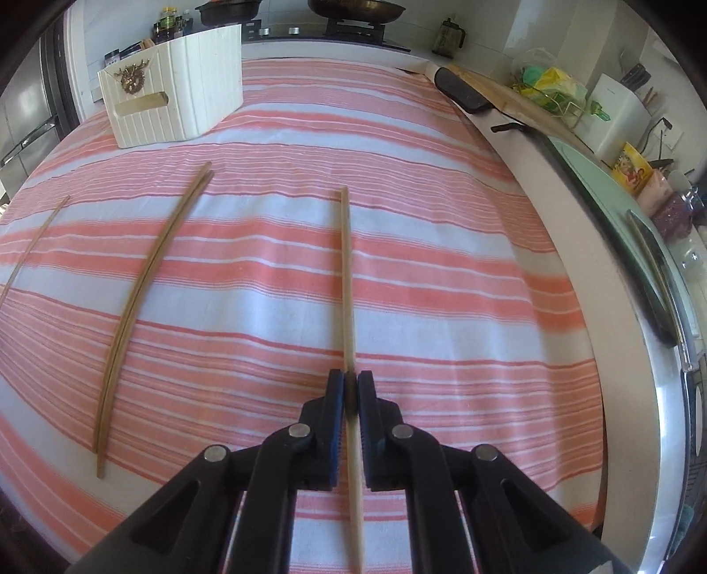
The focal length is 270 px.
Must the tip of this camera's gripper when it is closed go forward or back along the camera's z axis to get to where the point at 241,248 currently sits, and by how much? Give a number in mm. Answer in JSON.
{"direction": "forward", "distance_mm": 23}

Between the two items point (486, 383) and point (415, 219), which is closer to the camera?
point (486, 383)

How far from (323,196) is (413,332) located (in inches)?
4.51

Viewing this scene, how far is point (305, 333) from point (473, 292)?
0.106 m

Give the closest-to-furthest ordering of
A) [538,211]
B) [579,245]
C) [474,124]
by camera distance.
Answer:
[579,245]
[538,211]
[474,124]

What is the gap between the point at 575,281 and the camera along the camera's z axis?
0.534 ft

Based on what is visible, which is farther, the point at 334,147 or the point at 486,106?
the point at 486,106

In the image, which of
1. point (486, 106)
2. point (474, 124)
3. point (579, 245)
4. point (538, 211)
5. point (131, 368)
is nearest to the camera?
point (131, 368)

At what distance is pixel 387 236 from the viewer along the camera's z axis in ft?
0.564

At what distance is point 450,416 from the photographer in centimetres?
12.1

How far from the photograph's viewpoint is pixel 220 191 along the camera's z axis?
0.579 feet

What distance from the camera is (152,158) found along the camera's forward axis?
19.4 cm

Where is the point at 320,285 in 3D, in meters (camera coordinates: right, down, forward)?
(-0.015, -0.011, 0.148)

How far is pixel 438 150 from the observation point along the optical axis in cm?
25.0

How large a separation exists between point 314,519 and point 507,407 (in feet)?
0.372

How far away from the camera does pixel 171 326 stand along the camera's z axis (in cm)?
12.4

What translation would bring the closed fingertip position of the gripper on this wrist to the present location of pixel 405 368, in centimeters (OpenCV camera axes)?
(2.7, -0.5, 0.3)

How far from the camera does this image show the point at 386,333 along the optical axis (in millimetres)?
140

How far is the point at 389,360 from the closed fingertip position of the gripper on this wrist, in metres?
0.021

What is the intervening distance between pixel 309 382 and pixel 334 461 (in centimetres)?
6.0

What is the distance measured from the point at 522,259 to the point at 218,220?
23.1 cm

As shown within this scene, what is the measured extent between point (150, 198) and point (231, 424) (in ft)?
0.631

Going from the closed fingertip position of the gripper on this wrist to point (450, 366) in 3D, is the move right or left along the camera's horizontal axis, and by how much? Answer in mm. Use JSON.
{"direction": "right", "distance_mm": 53}

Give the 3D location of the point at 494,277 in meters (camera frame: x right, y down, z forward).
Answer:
(0.100, -0.020, 0.168)

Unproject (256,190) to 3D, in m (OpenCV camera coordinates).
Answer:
(-0.068, -0.085, 0.180)

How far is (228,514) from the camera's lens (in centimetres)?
4.8

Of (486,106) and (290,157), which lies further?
(486,106)
